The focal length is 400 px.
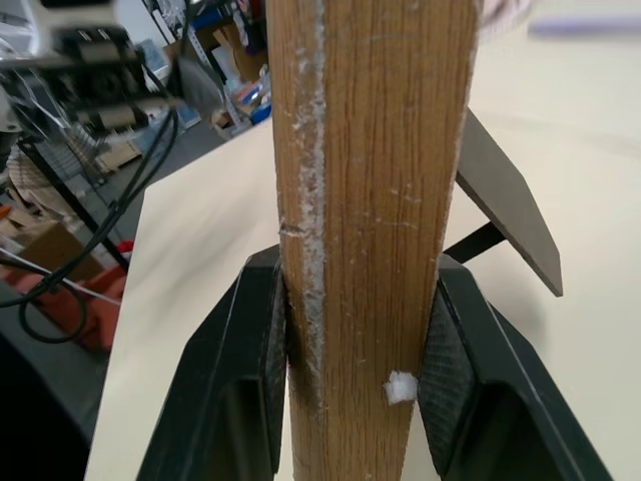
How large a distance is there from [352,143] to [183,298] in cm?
29.1

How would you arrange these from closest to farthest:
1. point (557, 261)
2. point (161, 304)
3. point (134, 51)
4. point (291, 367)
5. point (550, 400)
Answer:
point (550, 400) < point (291, 367) < point (557, 261) < point (134, 51) < point (161, 304)

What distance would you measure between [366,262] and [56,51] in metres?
0.227

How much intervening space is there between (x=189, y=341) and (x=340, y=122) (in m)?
0.041

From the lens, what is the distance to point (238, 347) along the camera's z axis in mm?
60

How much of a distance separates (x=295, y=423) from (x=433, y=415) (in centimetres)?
3.2

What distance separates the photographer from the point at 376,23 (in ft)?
0.184

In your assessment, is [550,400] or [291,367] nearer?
[550,400]

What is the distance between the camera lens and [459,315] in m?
0.066

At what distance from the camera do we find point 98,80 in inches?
8.43

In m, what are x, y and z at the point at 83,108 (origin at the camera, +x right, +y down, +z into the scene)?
(-0.126, -0.072, 0.213)

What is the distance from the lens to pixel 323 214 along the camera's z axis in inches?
2.52

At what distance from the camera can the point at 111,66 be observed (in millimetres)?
216

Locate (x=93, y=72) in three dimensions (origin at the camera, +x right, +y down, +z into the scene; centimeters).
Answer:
(-12.0, -9.1, 21.2)

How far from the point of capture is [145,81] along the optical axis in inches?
8.99

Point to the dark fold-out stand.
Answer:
(501, 200)

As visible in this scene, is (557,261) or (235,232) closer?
(557,261)

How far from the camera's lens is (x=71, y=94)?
0.209 metres
